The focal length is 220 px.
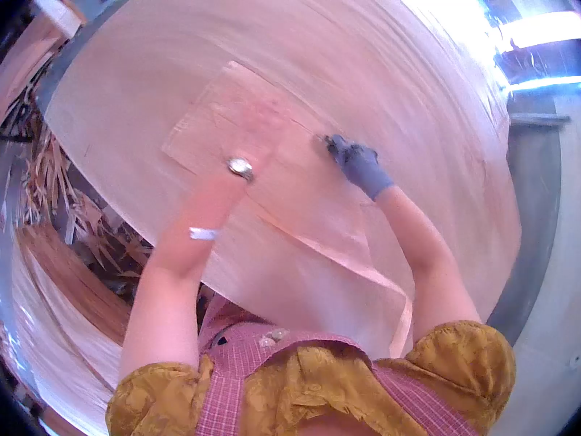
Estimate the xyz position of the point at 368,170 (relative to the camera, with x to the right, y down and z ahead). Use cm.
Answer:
(16.1, -9.8, 43.6)

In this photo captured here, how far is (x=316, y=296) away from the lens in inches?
22.00

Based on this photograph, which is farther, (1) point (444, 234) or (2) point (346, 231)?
(1) point (444, 234)

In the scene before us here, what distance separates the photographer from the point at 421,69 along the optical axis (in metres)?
0.556

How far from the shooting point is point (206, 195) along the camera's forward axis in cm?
43.7

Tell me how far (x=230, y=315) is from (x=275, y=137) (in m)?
0.499

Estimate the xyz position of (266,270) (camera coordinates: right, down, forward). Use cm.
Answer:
(-5.6, 12.4, 51.1)

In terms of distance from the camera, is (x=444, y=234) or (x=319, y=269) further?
(x=444, y=234)

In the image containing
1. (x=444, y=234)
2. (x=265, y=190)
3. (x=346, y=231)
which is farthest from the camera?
(x=444, y=234)

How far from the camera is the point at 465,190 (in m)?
0.637

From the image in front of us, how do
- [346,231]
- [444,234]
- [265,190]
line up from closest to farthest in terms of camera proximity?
[265,190] < [346,231] < [444,234]

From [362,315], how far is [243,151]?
0.545 m

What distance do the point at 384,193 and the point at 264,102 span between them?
12.56 inches

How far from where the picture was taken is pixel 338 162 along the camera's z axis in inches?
18.74

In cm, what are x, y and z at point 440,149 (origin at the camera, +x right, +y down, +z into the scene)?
(49.8, -22.5, 59.4)

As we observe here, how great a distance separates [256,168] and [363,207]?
284 mm

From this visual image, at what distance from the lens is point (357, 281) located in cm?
56.1

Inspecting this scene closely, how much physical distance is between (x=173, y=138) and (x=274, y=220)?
28.4cm

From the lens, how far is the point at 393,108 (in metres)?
0.538

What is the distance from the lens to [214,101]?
0.416 m

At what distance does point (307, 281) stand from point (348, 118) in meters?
0.422

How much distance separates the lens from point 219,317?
0.588 meters
